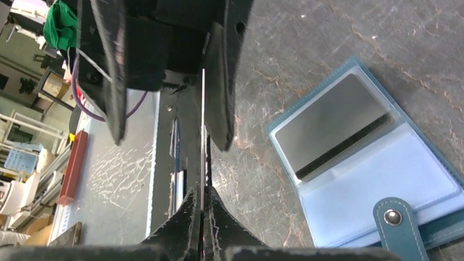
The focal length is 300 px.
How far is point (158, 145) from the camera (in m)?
0.488
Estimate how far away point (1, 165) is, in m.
3.778
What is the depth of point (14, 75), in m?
4.993
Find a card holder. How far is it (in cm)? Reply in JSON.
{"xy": [394, 178], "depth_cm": 20.0}
